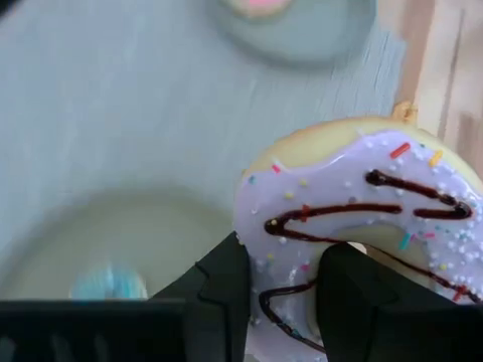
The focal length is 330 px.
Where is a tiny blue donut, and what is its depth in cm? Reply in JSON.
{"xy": [109, 287], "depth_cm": 21.9}
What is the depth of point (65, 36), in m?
0.28
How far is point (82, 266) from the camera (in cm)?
23.0
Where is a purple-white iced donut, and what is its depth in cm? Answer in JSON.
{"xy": [369, 210], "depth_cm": 7.3}
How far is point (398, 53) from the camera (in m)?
0.37
